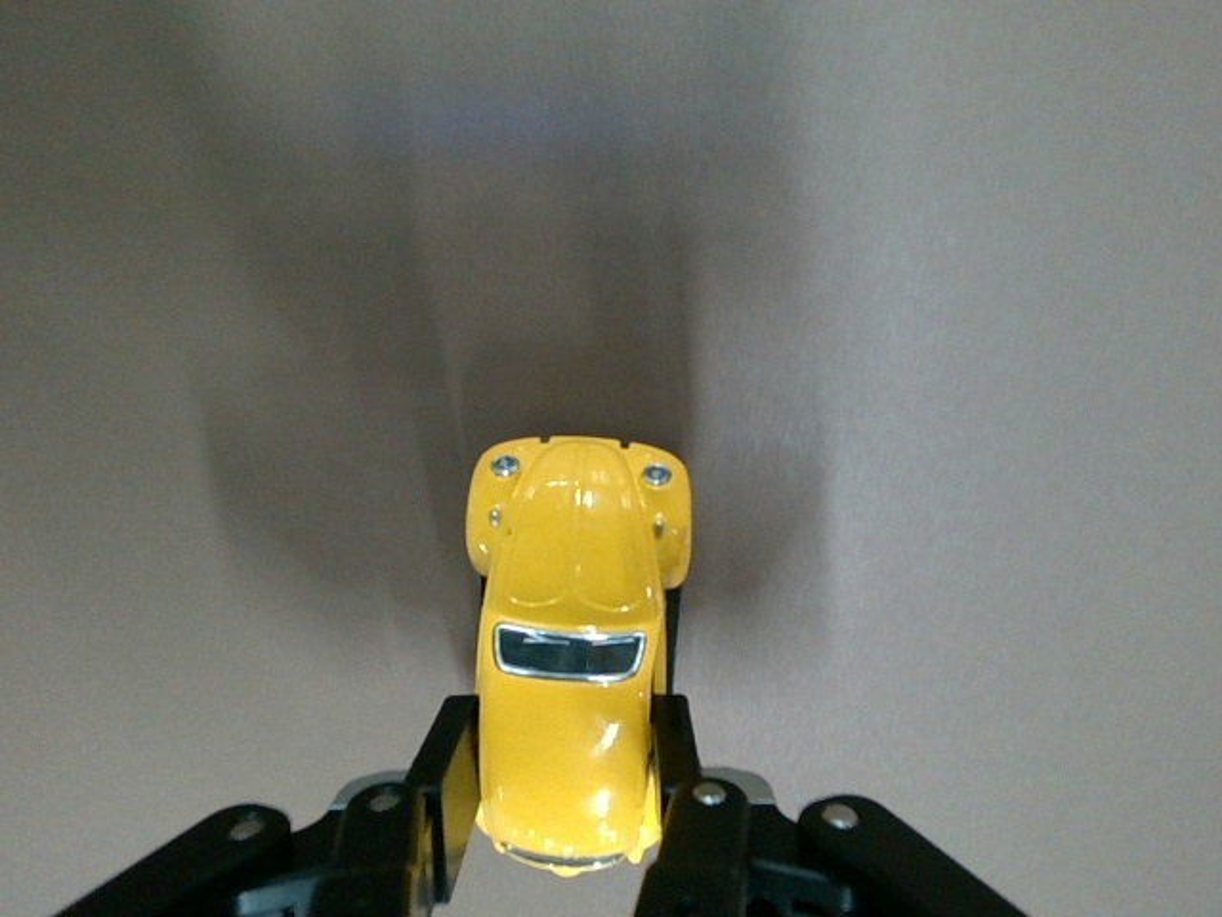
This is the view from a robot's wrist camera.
Quick one: is the yellow beetle car under 8.4 cm wide?
Answer: Yes
how long is the yellow beetle car actually, not in the image
Answer: Approx. 8.4 cm
